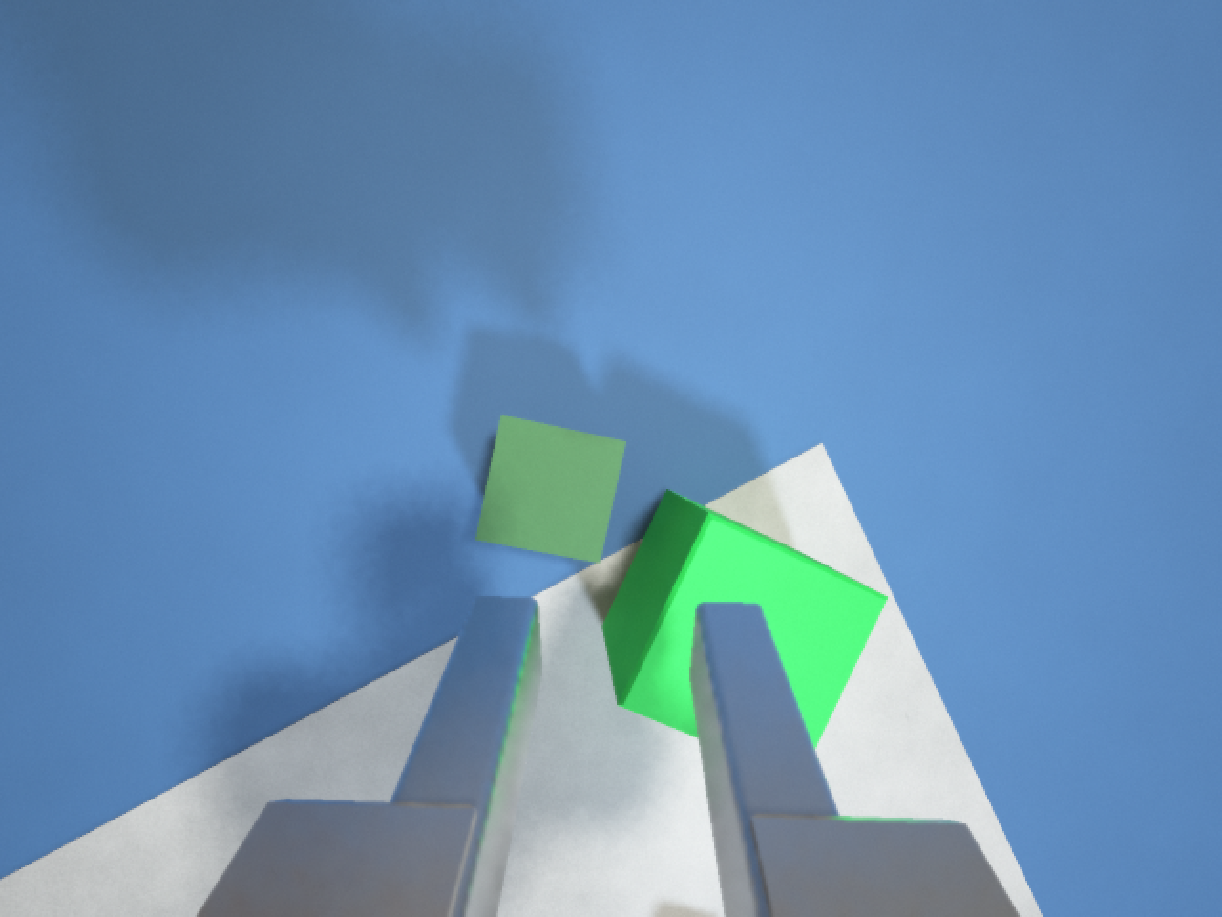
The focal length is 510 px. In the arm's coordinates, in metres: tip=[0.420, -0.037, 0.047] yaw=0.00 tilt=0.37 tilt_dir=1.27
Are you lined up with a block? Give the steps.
Block: pixel (730, 568)
Spot straight below the gripper: (597, 560)
Gap right in the image ≈ 0.030 m
Gap up in the image ≈ 0.002 m
Image right, in the arm's axes = (cos(yaw), sin(yaw)) = (cos(0.00), sin(0.00)) = (1.000, 0.000)
Image up, in the arm's axes = (-sin(yaw), cos(yaw)) = (0.000, 1.000)
Move = gap right × image right + gap up × image up = 0.030 × (1.000, 0.000) + 0.002 × (0.000, 1.000) = (0.030, 0.002) m
Goal = tip + move = (0.420, -0.037) + (0.030, 0.002) = (0.450, -0.035) m
Length of the move = √(0.030² + 0.002²) = 0.030 m
Lined up (within 0.02 m)? 0.030 ≥ 0.02, so no
